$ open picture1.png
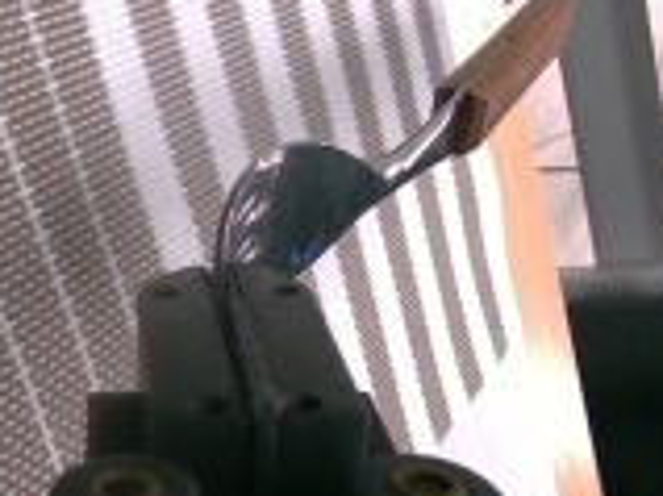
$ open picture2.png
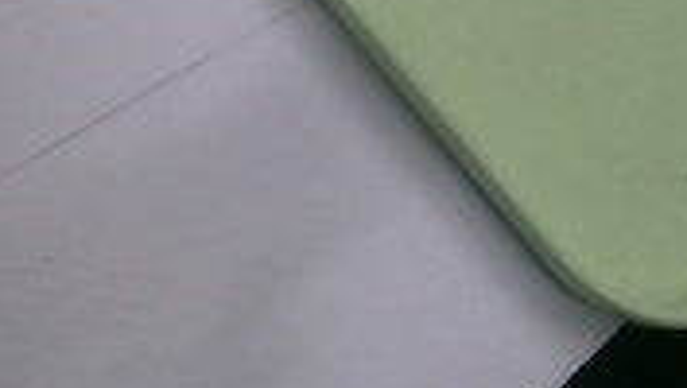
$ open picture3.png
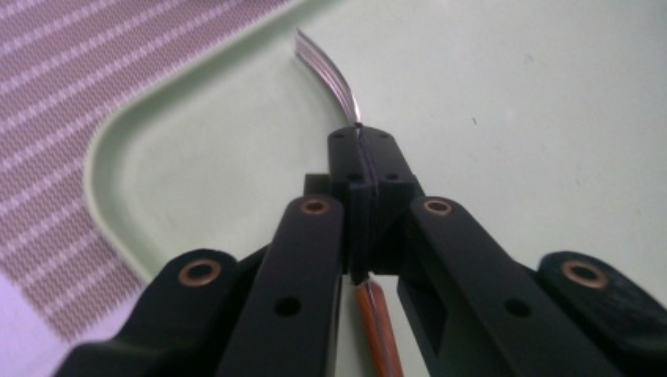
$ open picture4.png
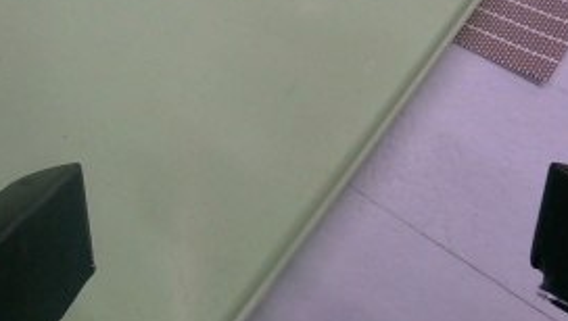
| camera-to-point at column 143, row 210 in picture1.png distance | 6.2 inches. |
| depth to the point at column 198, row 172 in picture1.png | 6.7 inches. |
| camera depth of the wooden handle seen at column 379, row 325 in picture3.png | 5.5 inches. |
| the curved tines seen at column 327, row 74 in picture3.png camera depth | 6.1 inches. |
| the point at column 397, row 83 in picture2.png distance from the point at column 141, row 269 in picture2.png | 2.9 inches. |
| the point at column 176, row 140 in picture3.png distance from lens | 5.3 inches. |
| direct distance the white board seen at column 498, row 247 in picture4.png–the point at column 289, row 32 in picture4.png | 5.1 inches. |
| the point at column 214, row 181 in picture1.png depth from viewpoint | 6.9 inches. |
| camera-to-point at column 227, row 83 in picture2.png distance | 7.7 inches. |
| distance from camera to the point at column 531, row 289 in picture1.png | 13.0 inches. |
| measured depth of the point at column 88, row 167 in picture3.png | 4.5 inches. |
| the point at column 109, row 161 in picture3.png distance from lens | 4.8 inches. |
